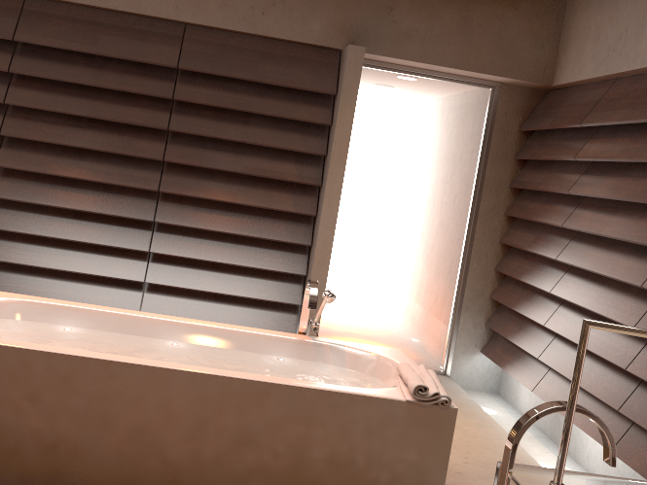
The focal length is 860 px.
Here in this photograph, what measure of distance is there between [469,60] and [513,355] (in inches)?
73.3

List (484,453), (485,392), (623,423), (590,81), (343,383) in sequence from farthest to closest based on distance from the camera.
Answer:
(485,392), (590,81), (484,453), (623,423), (343,383)

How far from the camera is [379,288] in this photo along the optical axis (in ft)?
19.1

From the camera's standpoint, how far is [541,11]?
545 centimetres

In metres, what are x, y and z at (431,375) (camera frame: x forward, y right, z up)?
(3.28, 0.40, -0.50)

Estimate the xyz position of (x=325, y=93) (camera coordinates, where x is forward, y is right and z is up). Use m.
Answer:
(5.37, 0.01, 0.93)

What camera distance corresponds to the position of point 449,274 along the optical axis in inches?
231

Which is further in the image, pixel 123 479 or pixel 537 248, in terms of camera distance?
pixel 537 248

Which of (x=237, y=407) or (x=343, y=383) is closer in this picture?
(x=237, y=407)

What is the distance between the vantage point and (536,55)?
548 cm

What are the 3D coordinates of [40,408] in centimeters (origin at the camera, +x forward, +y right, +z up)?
(287, -95, -56)

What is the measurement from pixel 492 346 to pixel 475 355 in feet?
0.58

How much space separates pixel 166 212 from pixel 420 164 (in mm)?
1715

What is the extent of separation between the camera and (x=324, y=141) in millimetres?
5342

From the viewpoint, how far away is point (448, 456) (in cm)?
306

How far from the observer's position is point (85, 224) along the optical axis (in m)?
5.24

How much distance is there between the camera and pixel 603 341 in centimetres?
424

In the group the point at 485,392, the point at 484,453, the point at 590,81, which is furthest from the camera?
the point at 485,392

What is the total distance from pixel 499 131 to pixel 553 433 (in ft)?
6.49

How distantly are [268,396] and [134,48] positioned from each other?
9.60 ft

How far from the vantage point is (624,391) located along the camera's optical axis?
401cm

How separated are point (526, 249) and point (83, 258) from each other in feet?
8.91
